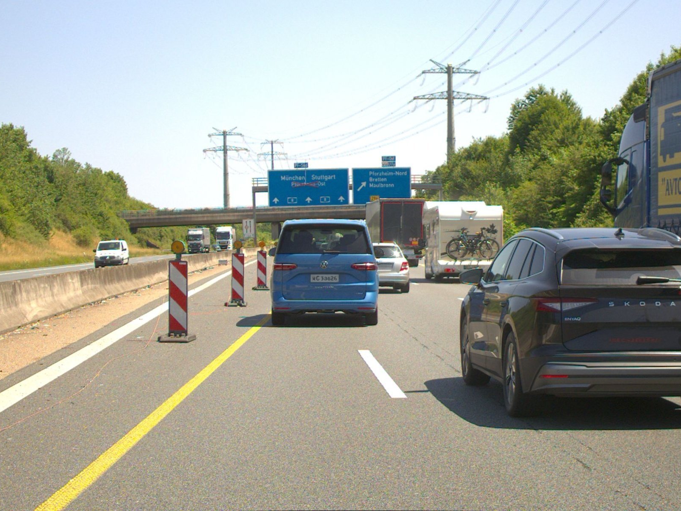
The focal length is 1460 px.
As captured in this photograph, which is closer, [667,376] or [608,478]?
[608,478]

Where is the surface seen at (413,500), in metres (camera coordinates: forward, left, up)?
(8.49, -0.43, -1.42)

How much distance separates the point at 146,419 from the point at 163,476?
3.11 meters

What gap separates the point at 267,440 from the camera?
36.4 ft

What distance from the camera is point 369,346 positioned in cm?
2074

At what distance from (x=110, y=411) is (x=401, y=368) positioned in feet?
17.0

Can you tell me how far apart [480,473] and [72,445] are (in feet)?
10.3

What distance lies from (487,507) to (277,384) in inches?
280

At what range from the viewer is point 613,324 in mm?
11093

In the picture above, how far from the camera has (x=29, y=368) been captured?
17001 mm

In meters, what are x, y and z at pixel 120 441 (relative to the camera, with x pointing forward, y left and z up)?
(10.98, 1.66, -1.39)

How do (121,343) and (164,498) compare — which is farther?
(121,343)

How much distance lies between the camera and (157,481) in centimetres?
911

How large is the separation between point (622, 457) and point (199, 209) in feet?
39.4

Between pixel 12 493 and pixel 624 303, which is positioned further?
pixel 624 303

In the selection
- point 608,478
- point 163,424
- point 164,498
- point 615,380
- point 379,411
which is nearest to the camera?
point 164,498

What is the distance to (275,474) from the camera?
31.2 feet

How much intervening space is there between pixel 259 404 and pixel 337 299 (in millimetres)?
11201

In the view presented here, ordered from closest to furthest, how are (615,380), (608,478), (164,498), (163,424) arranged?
1. (164,498)
2. (608,478)
3. (615,380)
4. (163,424)

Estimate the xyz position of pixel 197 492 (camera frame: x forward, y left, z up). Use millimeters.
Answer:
(8880, 868, -1431)

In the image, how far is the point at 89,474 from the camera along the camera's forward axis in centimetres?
946

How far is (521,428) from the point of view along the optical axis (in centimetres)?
1191

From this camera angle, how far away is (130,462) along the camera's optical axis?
9.99 m
